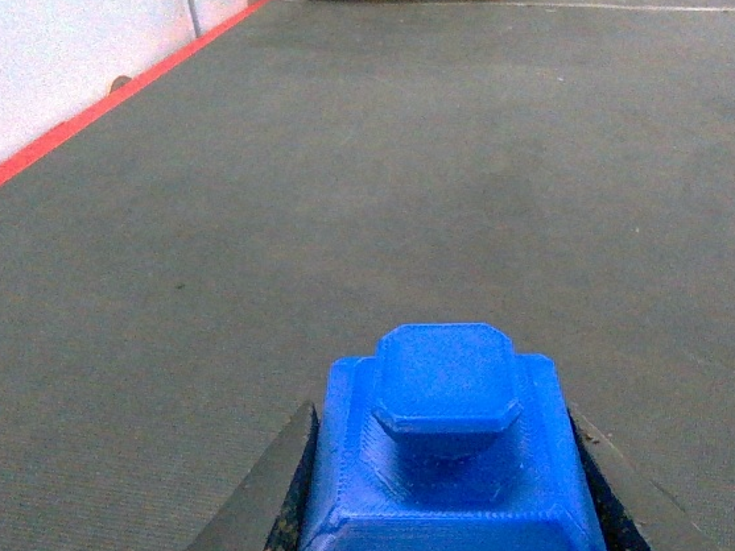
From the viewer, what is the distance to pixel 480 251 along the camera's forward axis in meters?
0.45

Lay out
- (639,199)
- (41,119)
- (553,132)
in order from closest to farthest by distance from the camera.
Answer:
(639,199) → (553,132) → (41,119)

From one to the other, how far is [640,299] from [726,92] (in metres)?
0.52

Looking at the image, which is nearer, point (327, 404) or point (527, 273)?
point (327, 404)

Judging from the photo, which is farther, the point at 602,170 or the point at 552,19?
the point at 552,19

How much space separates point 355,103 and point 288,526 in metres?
0.72

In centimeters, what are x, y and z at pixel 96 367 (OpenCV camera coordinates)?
(-18.1, 6.2, 36.3)

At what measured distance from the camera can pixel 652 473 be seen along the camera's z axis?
27.1cm

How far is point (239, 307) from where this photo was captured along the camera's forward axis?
405mm

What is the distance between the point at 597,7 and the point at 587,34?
0.23 meters

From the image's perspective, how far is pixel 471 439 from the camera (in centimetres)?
6.8

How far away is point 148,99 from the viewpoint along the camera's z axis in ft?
2.58

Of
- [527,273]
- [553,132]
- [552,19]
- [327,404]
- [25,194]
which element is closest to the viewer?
[327,404]

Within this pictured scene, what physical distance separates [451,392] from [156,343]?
347 mm

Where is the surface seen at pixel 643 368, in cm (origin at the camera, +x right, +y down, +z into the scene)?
(17.9, 6.0, 33.0)

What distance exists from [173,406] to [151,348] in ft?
0.20

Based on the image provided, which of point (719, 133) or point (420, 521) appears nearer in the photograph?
point (420, 521)

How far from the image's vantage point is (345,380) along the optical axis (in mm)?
92

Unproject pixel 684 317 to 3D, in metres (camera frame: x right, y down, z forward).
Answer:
(0.228, 0.030, 0.367)

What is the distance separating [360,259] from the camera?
0.45 m

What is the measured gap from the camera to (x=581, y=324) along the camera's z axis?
0.37m

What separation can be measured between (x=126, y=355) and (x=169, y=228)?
0.16 m

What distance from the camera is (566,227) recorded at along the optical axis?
46.8cm
